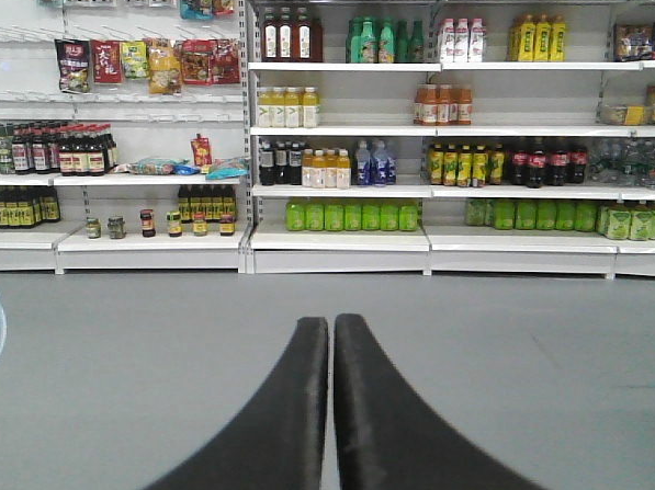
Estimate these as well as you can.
What's the distance from my viewpoint to the point at <467, 95>? Give it in cm. A rough figure will do.

The distance from the camera to the point at <467, 95> is 261cm.

Quick check: how far is the point at <646, 429> from the point at <191, 243>? Give it in cm. A rough figure will do.

The actual distance between the point at <646, 429> and the point at <191, 243> is close to 196cm.

Depth estimate for the point at <206, 430>, please. Give it in cm. A rough figure will do.

In camera coordinates, the point at <206, 430> has a depth of 158cm.

Does the point at <646, 429> sit beyond the 65cm mark from the camera? (Y/N)

Y.

Along the viewing direction, how far away is the point at <235, 383>? Give it in cm. A rough figure will do.

From the viewpoint of this photo, the point at <235, 383> is 179cm away.

